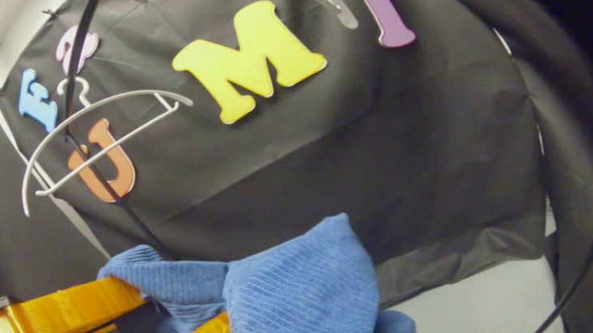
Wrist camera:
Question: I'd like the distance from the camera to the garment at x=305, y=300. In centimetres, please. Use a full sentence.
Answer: From the viewpoint of this photo, the garment at x=305, y=300 is 10.0 cm away.

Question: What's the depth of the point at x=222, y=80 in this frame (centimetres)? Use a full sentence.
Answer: The camera is separated from the point at x=222, y=80 by 68.4 cm.

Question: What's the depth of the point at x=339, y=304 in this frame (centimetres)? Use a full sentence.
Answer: The point at x=339, y=304 appears at a camera distance of 10.3 cm.

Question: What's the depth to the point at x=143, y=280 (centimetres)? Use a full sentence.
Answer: In camera coordinates, the point at x=143, y=280 has a depth of 12.3 cm.

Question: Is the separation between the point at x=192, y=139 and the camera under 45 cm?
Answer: no

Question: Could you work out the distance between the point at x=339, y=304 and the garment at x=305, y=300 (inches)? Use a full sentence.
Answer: In the real scene, the point at x=339, y=304 and the garment at x=305, y=300 are separated by 0.7 in, point to point.

